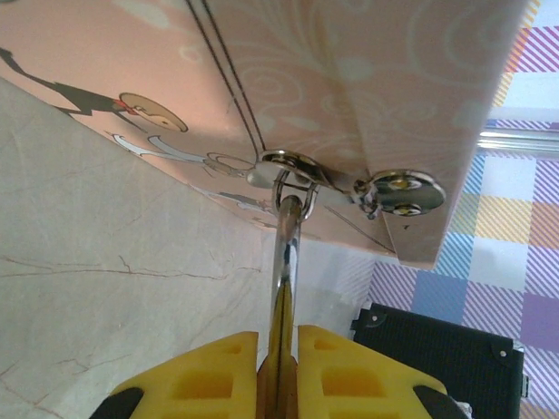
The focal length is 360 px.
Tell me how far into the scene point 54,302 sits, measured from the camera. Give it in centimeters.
8.8 cm.
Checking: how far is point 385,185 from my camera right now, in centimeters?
6.8 cm.
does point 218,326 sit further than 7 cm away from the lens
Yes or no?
Yes.
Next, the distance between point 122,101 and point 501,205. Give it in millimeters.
775 mm.
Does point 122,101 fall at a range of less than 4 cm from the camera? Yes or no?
No.
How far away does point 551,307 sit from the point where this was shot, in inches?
23.7 in.
